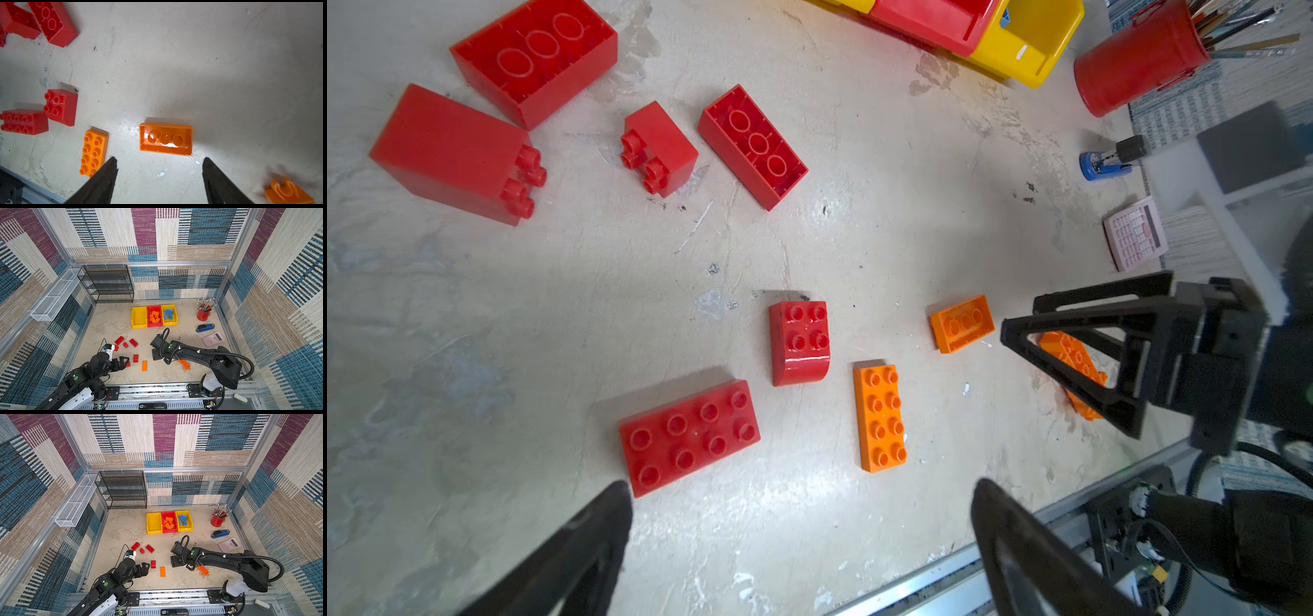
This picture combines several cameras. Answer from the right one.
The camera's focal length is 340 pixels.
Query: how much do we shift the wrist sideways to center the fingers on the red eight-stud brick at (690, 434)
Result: 53 mm left
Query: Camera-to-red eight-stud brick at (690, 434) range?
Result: 170 mm
